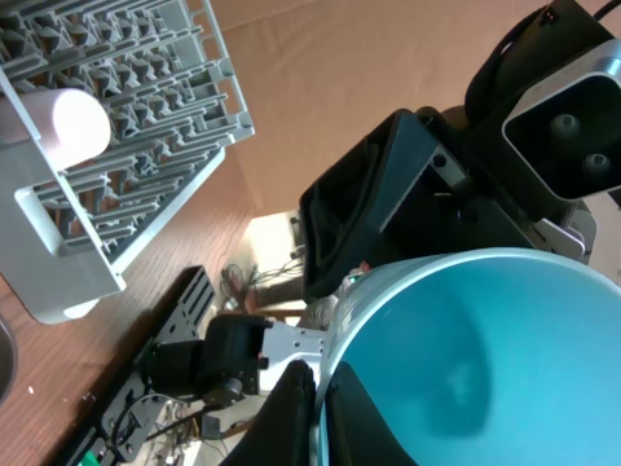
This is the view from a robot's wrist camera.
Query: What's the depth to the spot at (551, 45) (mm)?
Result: Maybe 191 mm.
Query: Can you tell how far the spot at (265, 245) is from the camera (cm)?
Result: Close to 320.5 cm.
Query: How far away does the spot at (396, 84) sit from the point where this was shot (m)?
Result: It's about 0.837 m away.
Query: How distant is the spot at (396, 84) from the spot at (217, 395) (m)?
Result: approx 0.669 m
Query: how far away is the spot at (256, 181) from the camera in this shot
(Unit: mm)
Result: The depth is 978 mm.
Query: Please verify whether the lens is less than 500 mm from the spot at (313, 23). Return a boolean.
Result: False
